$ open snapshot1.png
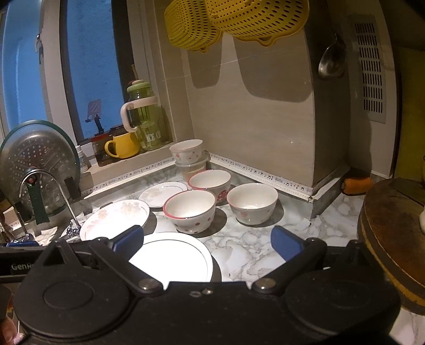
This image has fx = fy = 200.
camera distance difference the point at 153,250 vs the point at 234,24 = 3.5 inches
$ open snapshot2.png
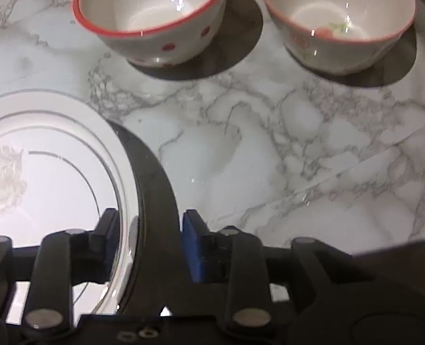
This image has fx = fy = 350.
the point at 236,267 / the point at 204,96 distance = 7.5 inches
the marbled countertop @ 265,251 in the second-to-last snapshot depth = 13.7 inches
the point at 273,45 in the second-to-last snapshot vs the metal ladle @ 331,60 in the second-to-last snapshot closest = the metal ladle @ 331,60 in the second-to-last snapshot
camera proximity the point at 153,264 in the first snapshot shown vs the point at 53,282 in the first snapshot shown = the point at 53,282 in the first snapshot shown
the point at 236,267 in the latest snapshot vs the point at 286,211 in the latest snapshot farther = the point at 286,211 in the latest snapshot
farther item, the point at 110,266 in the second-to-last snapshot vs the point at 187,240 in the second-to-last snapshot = the point at 187,240 in the second-to-last snapshot
